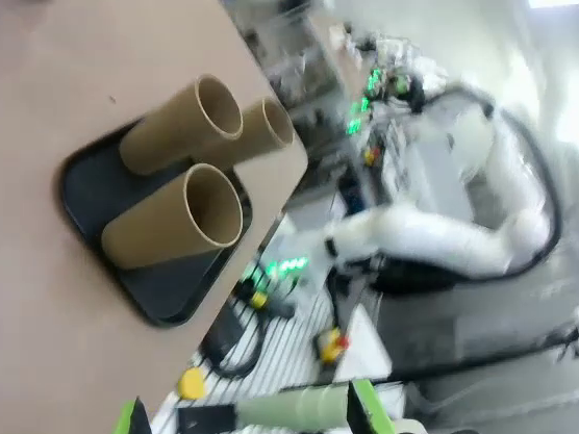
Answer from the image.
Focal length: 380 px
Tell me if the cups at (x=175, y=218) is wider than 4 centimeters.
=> yes
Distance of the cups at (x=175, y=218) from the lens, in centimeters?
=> 34.5 centimeters
